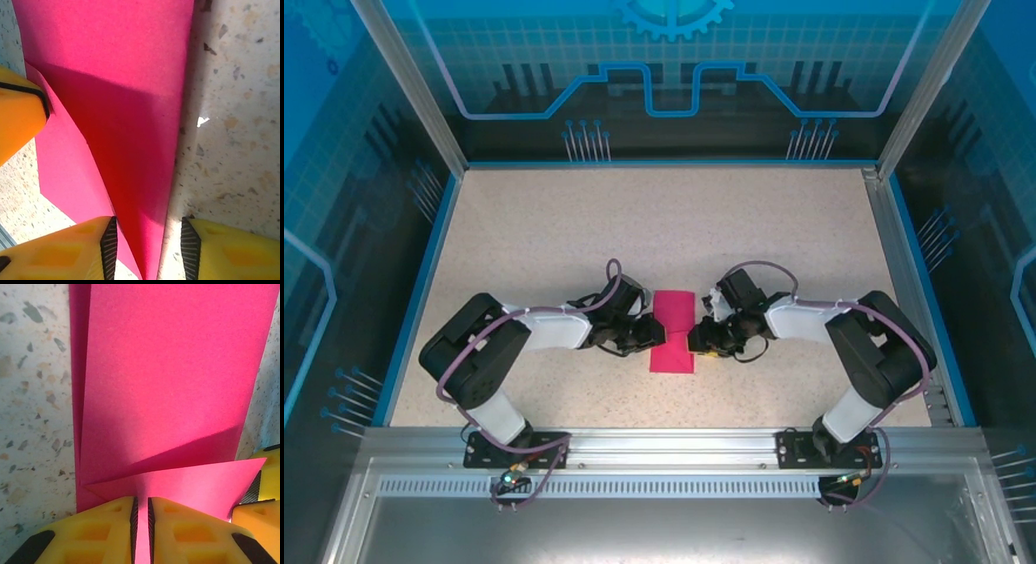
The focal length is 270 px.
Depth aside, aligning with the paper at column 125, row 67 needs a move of 0.8 centimetres to the left and 5.3 centimetres up.
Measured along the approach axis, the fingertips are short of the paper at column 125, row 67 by 1.6 centimetres.
